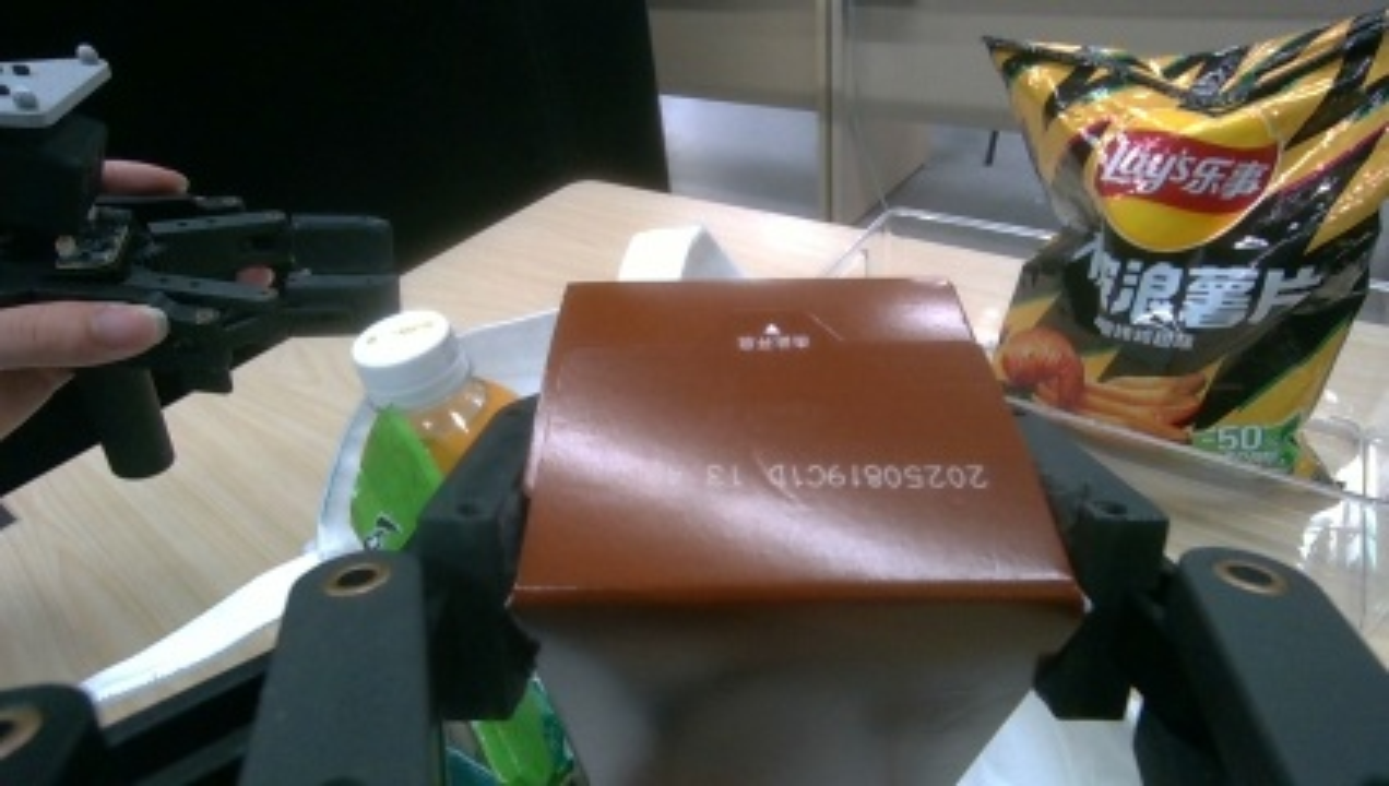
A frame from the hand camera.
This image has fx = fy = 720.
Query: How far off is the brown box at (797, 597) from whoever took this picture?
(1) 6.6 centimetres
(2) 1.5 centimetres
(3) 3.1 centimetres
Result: 1
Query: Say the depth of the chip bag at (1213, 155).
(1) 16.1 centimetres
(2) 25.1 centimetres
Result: 2
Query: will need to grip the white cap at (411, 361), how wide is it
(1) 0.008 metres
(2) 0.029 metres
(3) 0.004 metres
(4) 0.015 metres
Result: 2
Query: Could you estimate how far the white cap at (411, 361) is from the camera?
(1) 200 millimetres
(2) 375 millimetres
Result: 1
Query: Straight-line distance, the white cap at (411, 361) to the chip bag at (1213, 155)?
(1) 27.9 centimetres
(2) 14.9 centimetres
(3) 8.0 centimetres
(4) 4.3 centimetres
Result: 1
